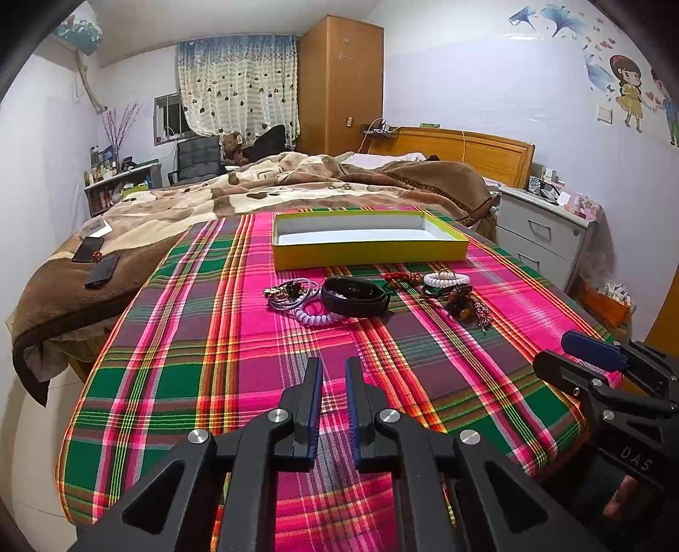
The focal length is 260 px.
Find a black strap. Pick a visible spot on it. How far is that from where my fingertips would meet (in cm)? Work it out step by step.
Where the fingertips would meet: at (336, 364), depth ~ 13.1 cm
Black strap: at (347, 303), depth ~ 23.0 cm
Forward = object depth - fingertip depth = 23.0 - 13.1 = 9.9 cm
Right of the fingertips ~ 1.0 cm
Down from the fingertips ~ -2.8 cm
Distance = sqrt(forward**2 + right**2 + down**2) = sqrt(9.9**2 + 1.0**2 + (-2.8)**2) = 10.3 cm
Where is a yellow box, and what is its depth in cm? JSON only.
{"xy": [368, 230], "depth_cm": 44.5}
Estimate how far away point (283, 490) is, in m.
0.111
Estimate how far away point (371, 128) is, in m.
1.866
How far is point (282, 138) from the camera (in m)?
2.346
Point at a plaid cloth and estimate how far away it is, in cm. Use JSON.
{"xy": [196, 353], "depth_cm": 19.5}
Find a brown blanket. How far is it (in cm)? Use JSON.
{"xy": [392, 183], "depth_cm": 111.1}
